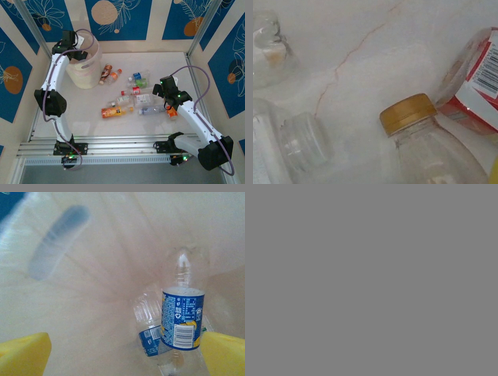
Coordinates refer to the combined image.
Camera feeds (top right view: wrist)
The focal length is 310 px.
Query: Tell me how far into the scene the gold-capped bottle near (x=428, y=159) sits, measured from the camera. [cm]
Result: 22.7
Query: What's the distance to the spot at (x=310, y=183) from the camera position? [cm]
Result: 25.7
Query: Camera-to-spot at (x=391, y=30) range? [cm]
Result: 28.0
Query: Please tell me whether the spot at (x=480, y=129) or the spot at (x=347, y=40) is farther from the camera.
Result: spot at (x=347, y=40)
